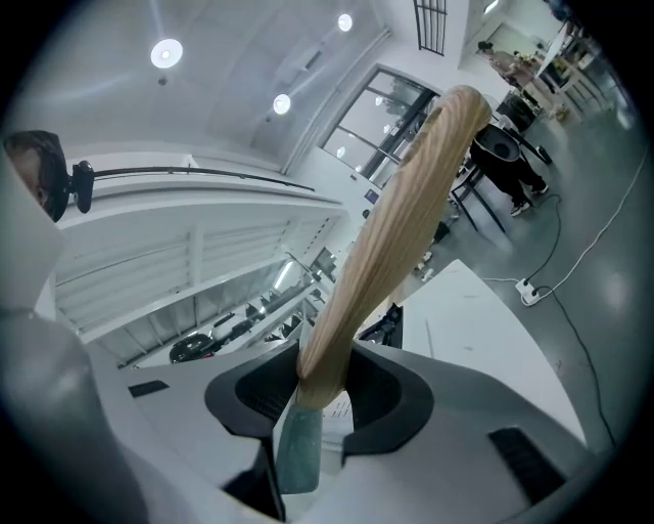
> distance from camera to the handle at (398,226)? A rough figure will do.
Approx. 2 inches
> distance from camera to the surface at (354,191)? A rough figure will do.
Approx. 154 inches
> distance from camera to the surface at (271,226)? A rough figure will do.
Approx. 105 inches
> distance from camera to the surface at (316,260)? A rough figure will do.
Approx. 194 inches
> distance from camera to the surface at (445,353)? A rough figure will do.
Approx. 9 inches
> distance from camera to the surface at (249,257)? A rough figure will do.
Approx. 109 inches
